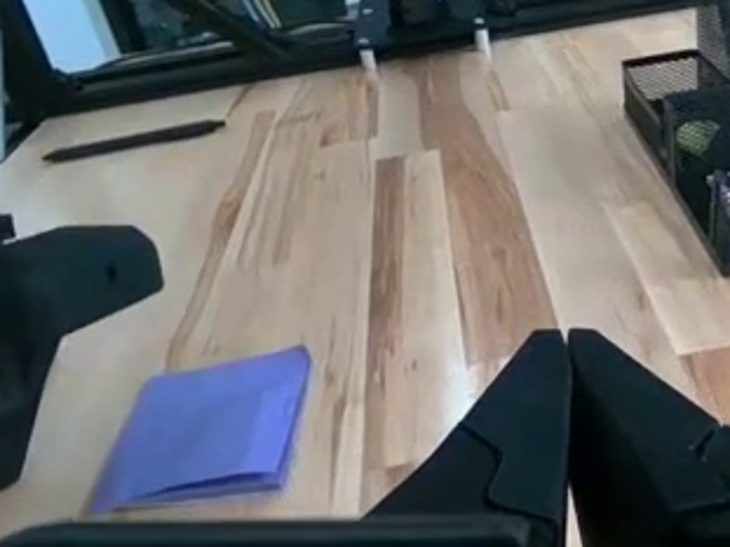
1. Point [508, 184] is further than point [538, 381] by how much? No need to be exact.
Roughly 368 mm.
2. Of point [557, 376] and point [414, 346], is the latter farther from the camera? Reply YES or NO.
YES.
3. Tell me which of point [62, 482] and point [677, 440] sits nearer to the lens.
Point [677, 440].
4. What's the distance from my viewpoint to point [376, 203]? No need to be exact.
Roughly 466 mm.
